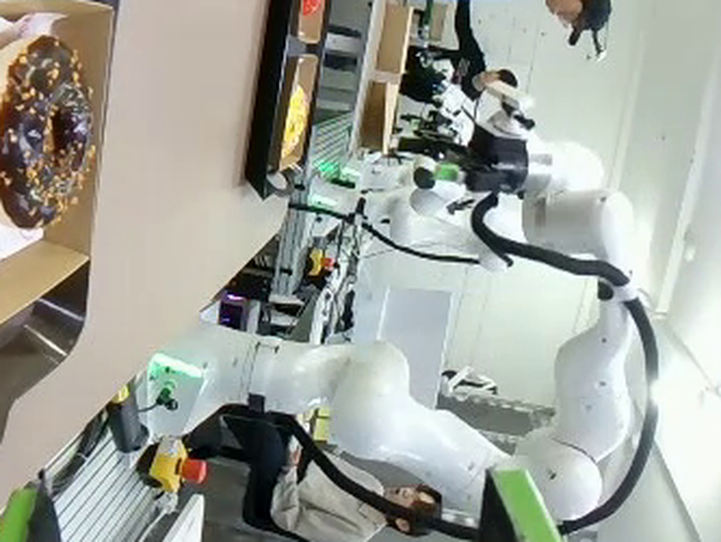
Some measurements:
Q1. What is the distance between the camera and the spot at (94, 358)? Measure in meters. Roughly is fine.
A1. Maybe 0.57 meters.

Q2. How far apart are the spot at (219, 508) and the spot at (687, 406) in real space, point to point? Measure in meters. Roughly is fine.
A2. Estimated: 2.53 meters.

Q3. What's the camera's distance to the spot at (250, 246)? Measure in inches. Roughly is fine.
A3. Roughly 43 inches.

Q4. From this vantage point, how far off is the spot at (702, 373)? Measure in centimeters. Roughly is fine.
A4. 376 centimeters from the camera.

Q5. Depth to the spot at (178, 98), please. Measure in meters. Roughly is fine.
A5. Close to 0.66 meters.

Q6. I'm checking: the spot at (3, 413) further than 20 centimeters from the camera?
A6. Yes

